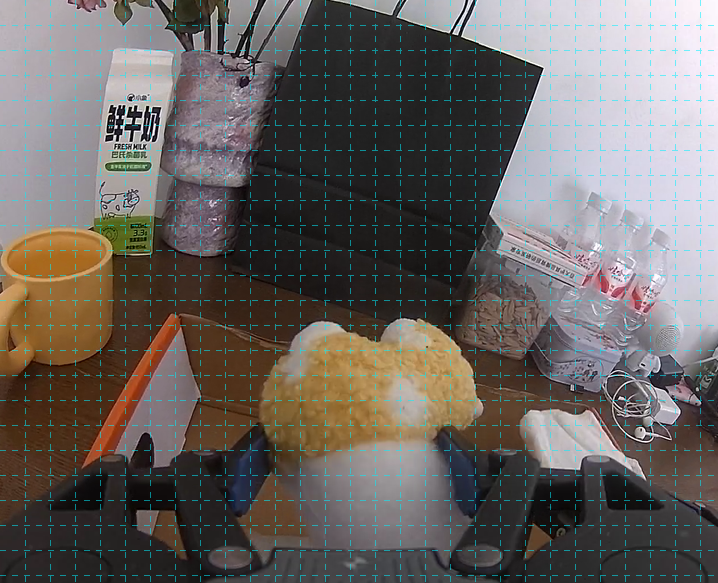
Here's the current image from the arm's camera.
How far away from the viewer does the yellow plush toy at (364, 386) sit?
12.2 centimeters.
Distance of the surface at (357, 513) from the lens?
10.6 centimeters.
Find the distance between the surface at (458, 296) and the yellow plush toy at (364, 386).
41.7 centimeters.
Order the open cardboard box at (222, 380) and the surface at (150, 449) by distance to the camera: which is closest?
The surface at (150, 449).
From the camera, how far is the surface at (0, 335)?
20.0 centimeters.
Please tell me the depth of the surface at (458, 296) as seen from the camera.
52.0 centimeters.
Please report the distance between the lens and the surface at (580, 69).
45.4 centimeters.
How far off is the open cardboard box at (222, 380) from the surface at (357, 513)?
19.7 centimeters.
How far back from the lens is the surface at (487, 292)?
46.9 centimeters.
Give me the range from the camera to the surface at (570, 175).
51.5 centimeters.
